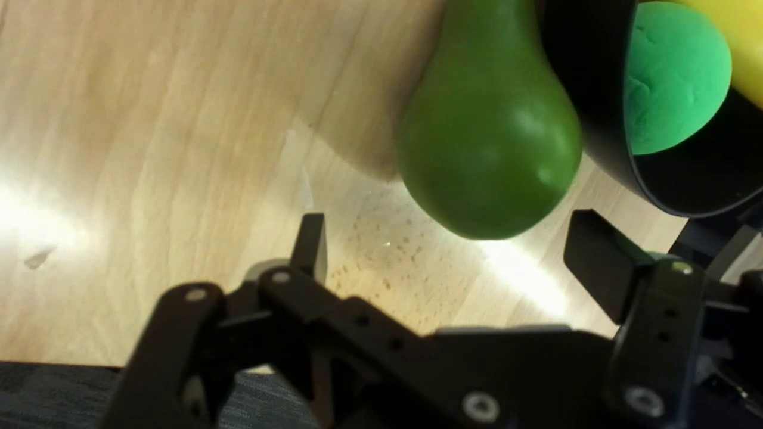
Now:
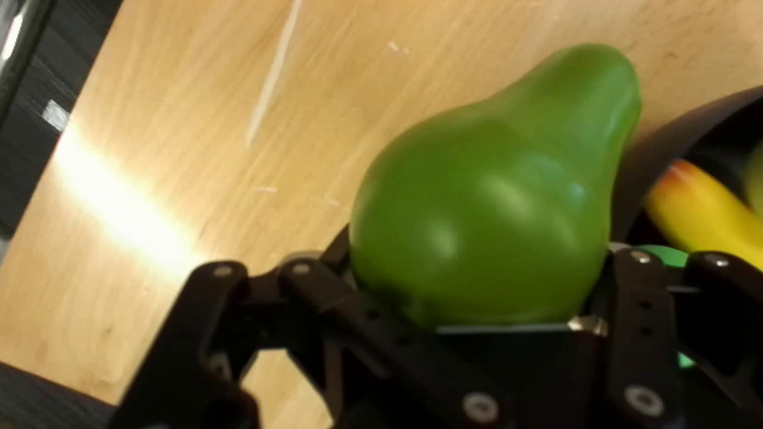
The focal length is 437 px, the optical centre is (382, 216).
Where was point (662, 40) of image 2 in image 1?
out of view
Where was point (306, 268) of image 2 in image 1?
on the gripper
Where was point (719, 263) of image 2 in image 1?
on the gripper
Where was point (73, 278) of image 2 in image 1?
out of view
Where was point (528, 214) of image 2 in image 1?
moved
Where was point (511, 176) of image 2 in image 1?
moved
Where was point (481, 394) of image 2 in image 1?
on the gripper
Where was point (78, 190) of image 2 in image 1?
out of view
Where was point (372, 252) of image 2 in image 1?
moved
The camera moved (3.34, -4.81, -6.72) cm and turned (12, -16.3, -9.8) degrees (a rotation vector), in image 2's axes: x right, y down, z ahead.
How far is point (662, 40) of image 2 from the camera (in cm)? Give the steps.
Same point in image 1: out of view, so can't triangulate
Depth ≈ 22.5 cm
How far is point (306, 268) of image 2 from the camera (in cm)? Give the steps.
Same point in image 1: it moves with the camera, so can't triangulate
Depth ≈ 11.2 cm
